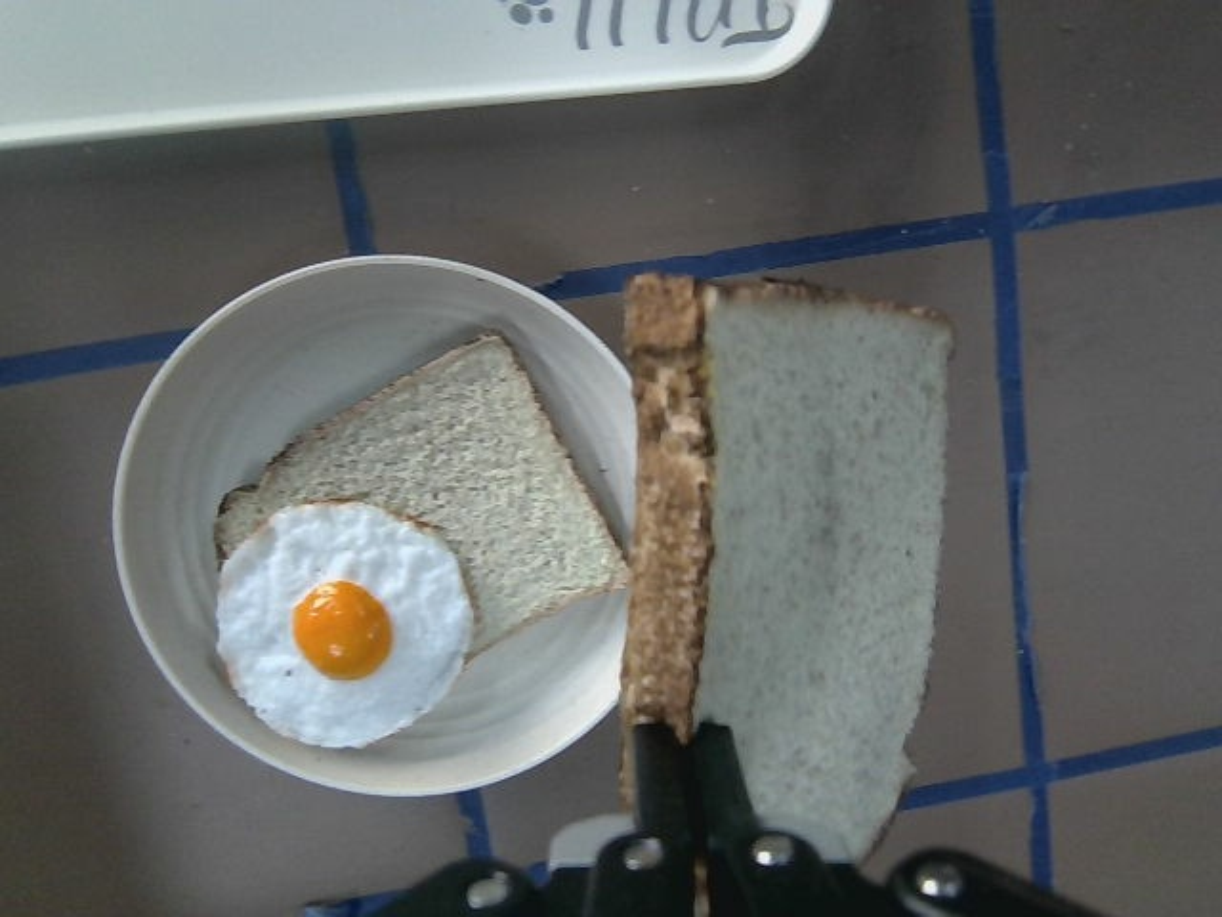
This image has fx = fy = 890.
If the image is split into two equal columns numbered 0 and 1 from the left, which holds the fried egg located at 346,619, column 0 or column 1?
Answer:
column 0
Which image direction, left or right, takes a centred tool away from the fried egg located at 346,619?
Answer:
right
